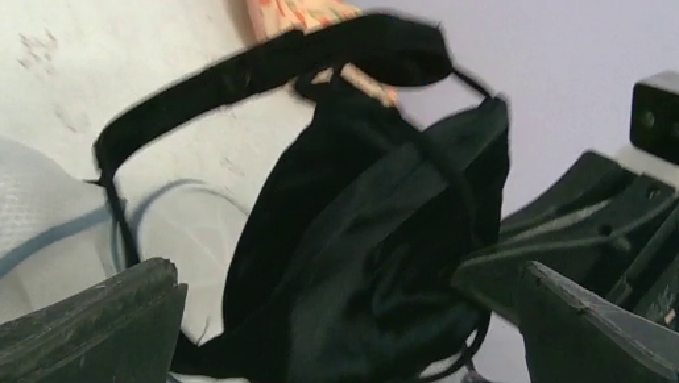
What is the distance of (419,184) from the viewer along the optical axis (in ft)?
0.675

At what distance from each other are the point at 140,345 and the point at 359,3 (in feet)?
2.717

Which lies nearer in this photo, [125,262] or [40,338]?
[40,338]

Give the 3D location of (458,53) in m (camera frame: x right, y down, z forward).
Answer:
(0.171, -0.198, 0.817)

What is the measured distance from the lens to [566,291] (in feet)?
0.371

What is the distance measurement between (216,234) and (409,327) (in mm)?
259

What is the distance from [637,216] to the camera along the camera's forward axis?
267 millimetres

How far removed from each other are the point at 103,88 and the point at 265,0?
217 millimetres

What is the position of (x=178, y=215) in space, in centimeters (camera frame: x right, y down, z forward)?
(-12.0, 1.8, 43.2)

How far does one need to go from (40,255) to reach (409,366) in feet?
0.705

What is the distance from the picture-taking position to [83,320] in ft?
0.330

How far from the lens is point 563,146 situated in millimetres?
762

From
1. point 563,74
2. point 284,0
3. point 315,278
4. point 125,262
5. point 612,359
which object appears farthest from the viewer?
point 563,74

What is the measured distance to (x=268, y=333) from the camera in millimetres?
210

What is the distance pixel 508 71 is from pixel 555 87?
6.9 centimetres

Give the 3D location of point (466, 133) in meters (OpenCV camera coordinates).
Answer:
(0.047, -0.021, 0.210)

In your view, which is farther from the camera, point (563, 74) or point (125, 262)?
point (563, 74)

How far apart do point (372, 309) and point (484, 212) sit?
6.1 cm

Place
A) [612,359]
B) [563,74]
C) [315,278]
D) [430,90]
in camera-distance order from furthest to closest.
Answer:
1. [430,90]
2. [563,74]
3. [315,278]
4. [612,359]

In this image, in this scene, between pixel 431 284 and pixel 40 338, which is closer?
pixel 40 338

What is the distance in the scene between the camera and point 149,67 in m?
0.457

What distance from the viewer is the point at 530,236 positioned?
0.878 ft

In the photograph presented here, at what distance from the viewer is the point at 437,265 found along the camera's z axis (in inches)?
9.56
